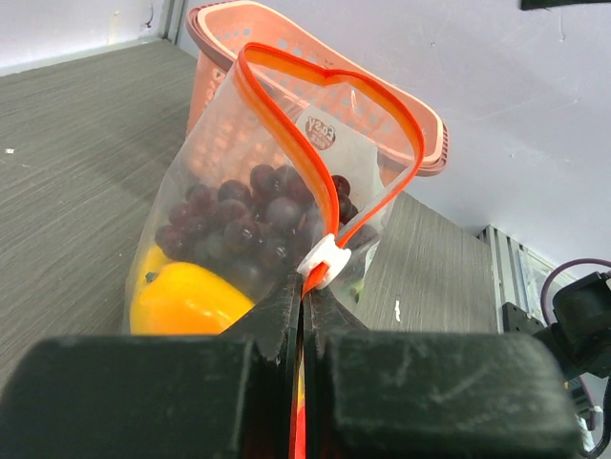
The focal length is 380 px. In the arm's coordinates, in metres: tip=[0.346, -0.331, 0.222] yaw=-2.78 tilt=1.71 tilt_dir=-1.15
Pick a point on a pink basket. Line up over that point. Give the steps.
Pink basket: pixel (221, 28)
Spot straight below the gripper: (196, 444)
Error right in the image ≈ -0.087 m, after correcting for the viewing angle (in raw pixels, the point is right of the landing spot)
Error up in the image ≈ 0.357 m
Image right, in the arm's axes = (cos(yaw), sin(yaw)) = (cos(-2.78), sin(-2.78)) = (-0.935, -0.354)
Image up, in the arm's axes = (-sin(yaw), cos(yaw)) = (0.354, -0.935)
Move = error right · image right + error up · image up = -0.087 · (-0.935, -0.354) + 0.357 · (0.354, -0.935) = (0.208, -0.303) m
Goal = tip + move = (0.346, -0.331) + (0.208, -0.303) = (0.554, -0.634) m
Length of the move = √(0.208² + (-0.303)²) = 0.368 m
Lined up before the move (within 0.02 m)? 0.368 ≥ 0.02, so no
